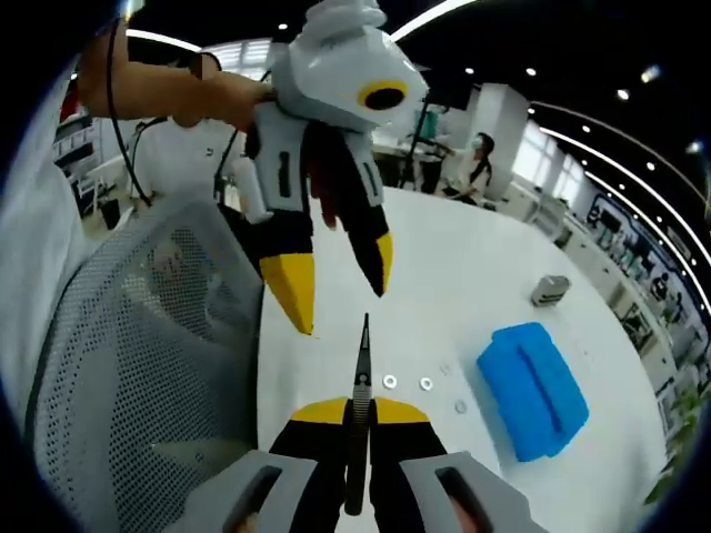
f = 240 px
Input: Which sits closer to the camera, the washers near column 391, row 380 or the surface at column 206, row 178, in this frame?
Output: the washers near column 391, row 380
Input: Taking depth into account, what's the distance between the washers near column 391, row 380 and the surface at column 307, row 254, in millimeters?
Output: 172 millimeters
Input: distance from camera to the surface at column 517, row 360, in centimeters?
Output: 27.1 centimeters
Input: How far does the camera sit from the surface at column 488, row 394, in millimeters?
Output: 228 millimeters
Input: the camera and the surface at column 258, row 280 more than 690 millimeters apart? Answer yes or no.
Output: no
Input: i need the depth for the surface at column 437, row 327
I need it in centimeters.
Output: 29.8 centimeters
